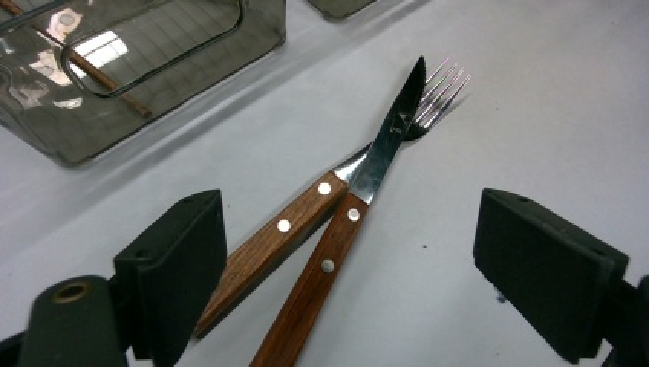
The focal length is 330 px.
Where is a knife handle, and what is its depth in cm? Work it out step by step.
Pixel: (290, 335)
Endpoints: (300, 278), (326, 292)
Span in the image = √((326 − 300)² + (292 − 278)²) = 30 px
Real span ≈ 1.3 cm
Distance from the camera = focal length × real span ÷ span in the image = 330 × 1.3 ÷ 30 = 14.3 cm
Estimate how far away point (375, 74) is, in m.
0.212
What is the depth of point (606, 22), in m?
0.251
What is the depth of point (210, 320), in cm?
14.2
